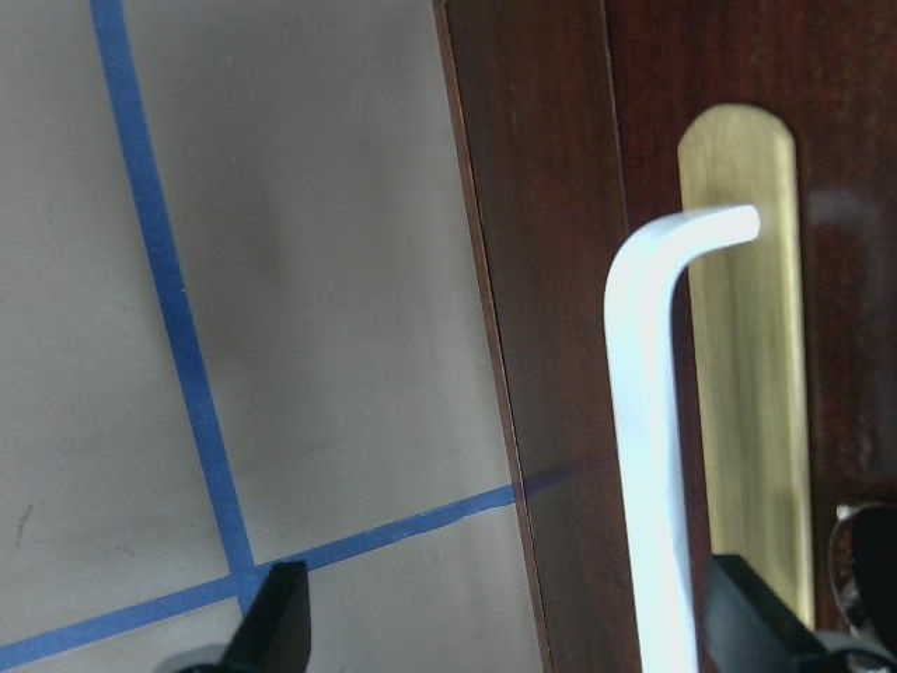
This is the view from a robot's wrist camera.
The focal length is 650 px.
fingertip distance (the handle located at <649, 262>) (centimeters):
8.4
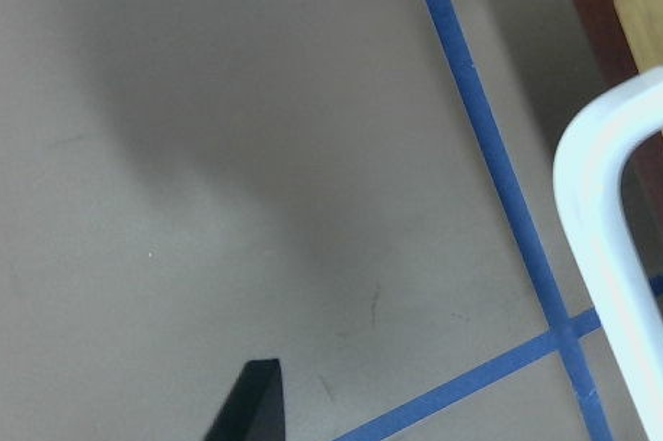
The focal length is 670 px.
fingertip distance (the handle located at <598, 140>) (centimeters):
6.5
